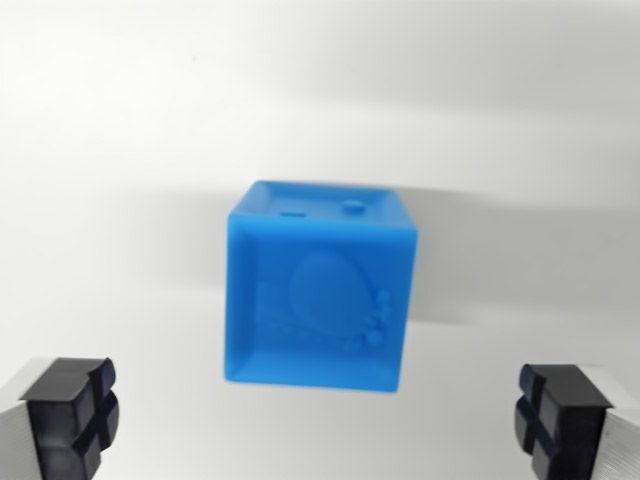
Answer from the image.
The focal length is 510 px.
Input: What is the distance between the camera and point <594, 251>?
Output: About 196 mm.
Input: I'm wondering how far point <51, 156> is from point <151, 269>.
Output: About 54 mm.
Input: Tell me the distance from the viewpoint to point <400, 24>.
Output: About 173 mm.
Input: distance camera point <51, 156>
Output: About 186 mm.
Input: How far back from the lens is point <151, 269>?
Output: About 199 mm.
Input: what is distance of point <181, 114> to the camera
Output: About 182 mm.
Input: Tell me the distance from the viewpoint to point <568, 446>.
Output: About 97 mm.
